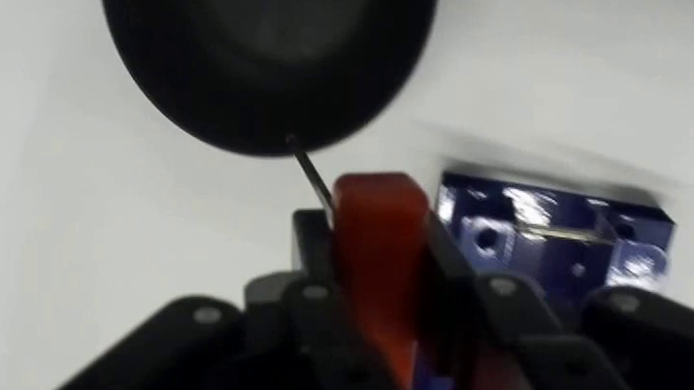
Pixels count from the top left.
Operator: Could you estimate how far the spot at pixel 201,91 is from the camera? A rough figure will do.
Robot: approx. 43 cm
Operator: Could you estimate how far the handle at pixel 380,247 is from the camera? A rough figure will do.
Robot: approx. 15 cm
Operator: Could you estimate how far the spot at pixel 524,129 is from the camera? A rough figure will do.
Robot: approx. 45 cm
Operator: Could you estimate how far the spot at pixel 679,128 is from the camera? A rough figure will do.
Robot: approx. 43 cm
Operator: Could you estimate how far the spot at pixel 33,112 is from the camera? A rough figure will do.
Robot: approx. 51 cm
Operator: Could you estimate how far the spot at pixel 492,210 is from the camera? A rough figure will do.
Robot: approx. 44 cm
